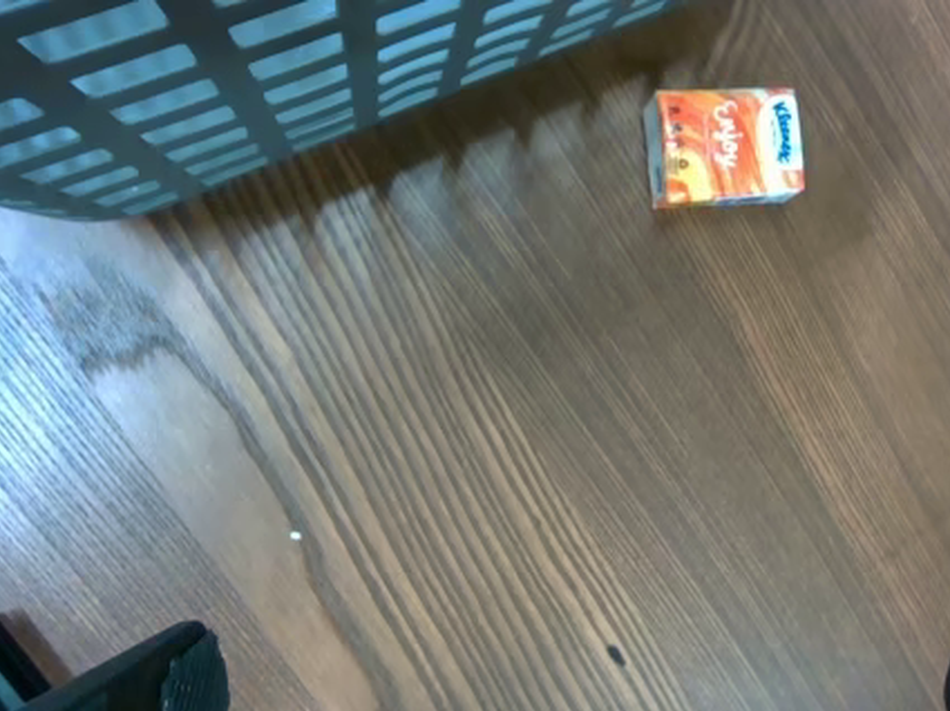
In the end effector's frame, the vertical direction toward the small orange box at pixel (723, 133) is up.
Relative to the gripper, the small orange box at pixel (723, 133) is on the right.
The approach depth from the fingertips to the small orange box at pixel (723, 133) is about 296 millimeters.
